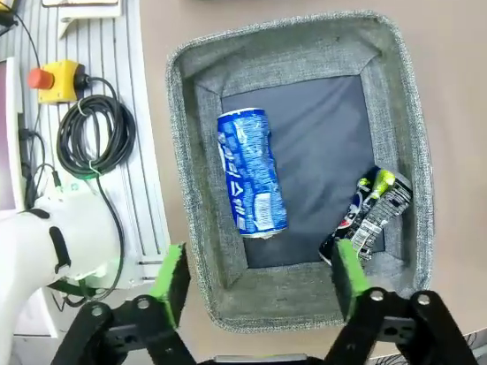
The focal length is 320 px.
**Measure the width of the blue can at (250,172) from the image. I need it in meters.**
That'd be about 0.053 meters.

**Distance, the dark can at (374,213) to the basket at (180,147), in meters?**
Estimated: 0.195 meters.

**how long the blue can at (250,172) is, in meters?**
I'd say 0.132 meters.

